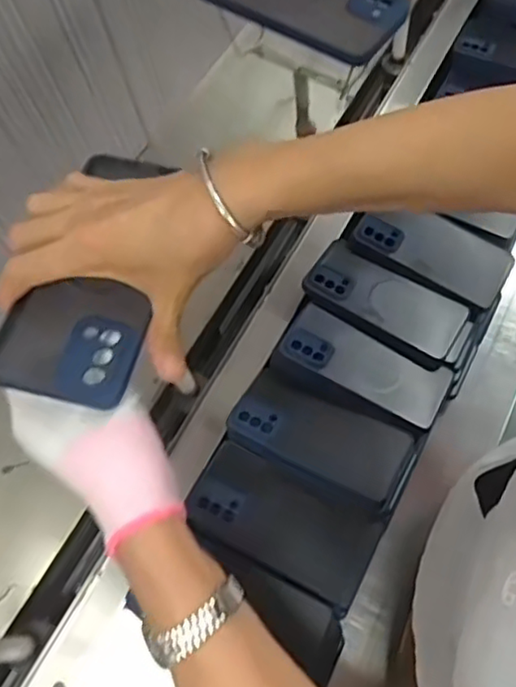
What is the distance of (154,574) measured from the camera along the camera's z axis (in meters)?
0.338

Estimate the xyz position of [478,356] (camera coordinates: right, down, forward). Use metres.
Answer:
(0.259, 0.015, 0.729)

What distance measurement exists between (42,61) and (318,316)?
0.349m

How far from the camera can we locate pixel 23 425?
0.375 meters

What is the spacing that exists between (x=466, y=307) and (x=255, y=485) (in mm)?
272

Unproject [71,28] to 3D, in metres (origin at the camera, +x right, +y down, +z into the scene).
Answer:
(-0.176, -0.299, 0.601)

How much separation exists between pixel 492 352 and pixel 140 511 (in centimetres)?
50.6

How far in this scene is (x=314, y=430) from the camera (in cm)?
59.0

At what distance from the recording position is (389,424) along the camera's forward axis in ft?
1.903

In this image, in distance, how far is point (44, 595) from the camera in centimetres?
65.8

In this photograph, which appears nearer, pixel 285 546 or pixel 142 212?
pixel 142 212

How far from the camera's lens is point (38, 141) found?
24.65 inches

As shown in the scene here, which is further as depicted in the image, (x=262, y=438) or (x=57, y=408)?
(x=262, y=438)

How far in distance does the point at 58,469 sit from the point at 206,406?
0.355m

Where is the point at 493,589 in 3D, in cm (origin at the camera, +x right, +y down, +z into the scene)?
(9.5, 9.9, 25.5)

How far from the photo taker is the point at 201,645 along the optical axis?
328 millimetres

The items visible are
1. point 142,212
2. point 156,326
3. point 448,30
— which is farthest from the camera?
point 448,30

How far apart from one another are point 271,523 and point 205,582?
0.220 metres

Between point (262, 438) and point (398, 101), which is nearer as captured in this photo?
point (262, 438)

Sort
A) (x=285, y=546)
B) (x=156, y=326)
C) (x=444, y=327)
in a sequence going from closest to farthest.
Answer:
(x=156, y=326) → (x=285, y=546) → (x=444, y=327)

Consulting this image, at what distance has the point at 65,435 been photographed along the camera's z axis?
1.206 ft

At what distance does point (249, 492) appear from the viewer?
0.569 metres

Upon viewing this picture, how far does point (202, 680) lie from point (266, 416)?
28.8 centimetres
